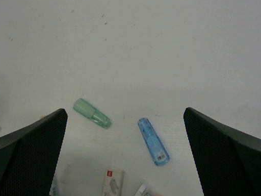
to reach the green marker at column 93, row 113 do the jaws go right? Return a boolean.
false
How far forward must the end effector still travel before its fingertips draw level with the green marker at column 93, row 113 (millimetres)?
122 mm forward.
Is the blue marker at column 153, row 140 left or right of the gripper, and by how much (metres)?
0.047 m right or so.
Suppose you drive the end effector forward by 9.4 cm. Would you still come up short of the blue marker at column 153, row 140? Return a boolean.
false
